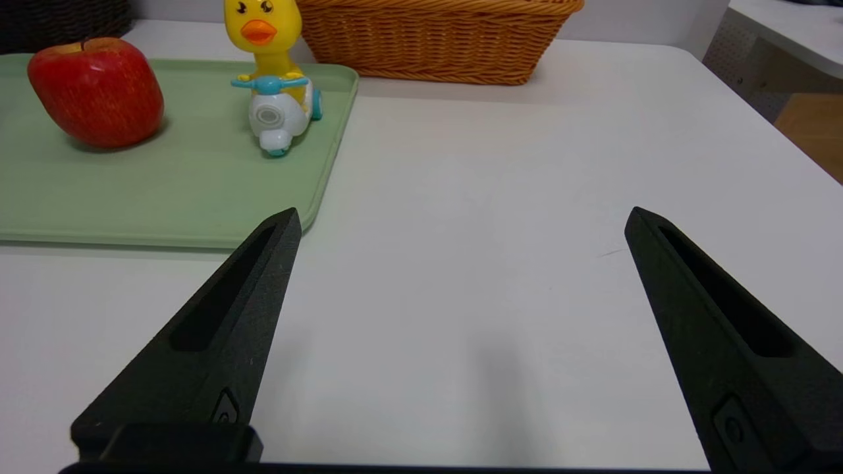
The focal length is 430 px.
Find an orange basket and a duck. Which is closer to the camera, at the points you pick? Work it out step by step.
Orange basket: pixel (475, 41), depth: about 40.6 cm
Duck: pixel (261, 20), depth: about 28.1 cm
Comparison: 28.1 < 40.6
Answer: duck
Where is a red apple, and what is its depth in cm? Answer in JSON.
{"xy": [92, 78], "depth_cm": 29.5}
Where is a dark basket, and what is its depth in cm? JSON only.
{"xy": [42, 24], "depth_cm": 44.4}
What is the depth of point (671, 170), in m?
0.341
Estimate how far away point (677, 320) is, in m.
0.090
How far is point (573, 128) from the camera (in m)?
0.385
